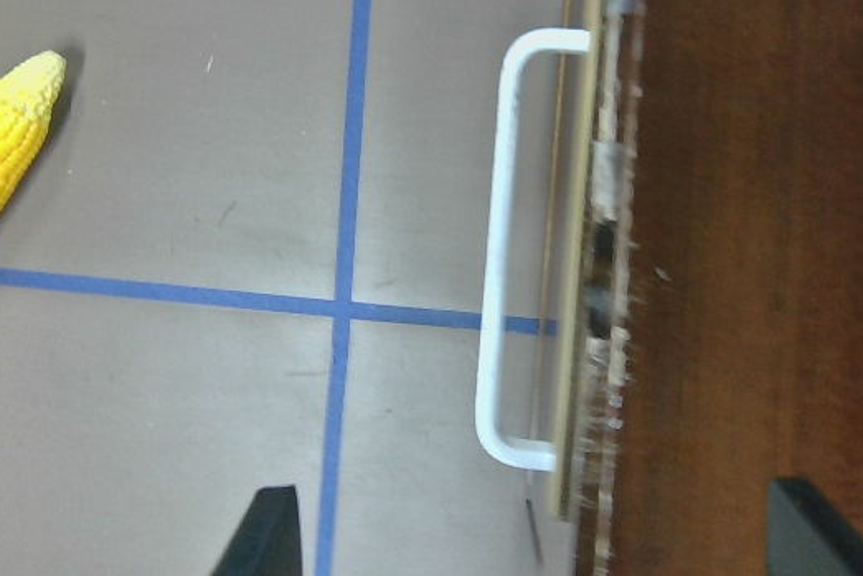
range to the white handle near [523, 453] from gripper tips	0.139m
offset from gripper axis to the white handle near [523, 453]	right 0.008m, then down 0.046m
